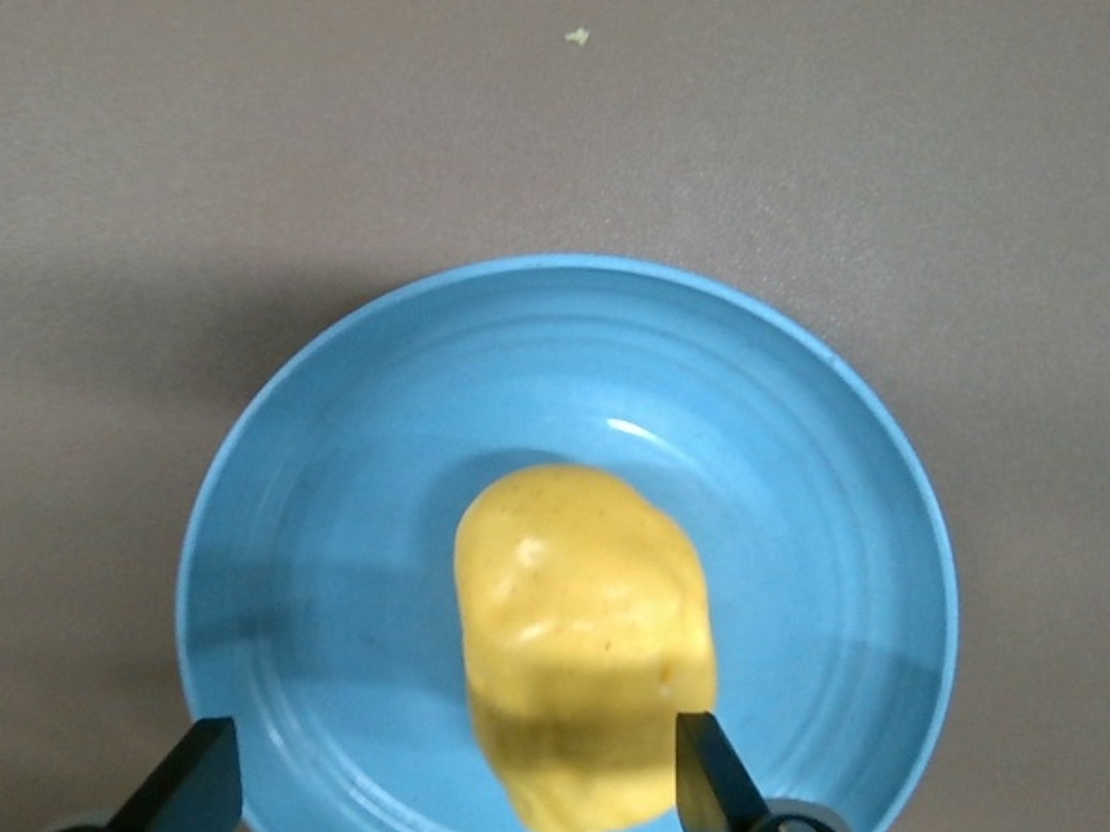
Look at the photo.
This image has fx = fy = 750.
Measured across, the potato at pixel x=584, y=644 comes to 6 cm.
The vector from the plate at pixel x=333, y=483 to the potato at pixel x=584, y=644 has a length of 8 cm.
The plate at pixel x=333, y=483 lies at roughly 20 cm from the camera.
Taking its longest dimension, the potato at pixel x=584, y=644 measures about 8 cm.
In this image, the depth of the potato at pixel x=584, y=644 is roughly 16 cm.
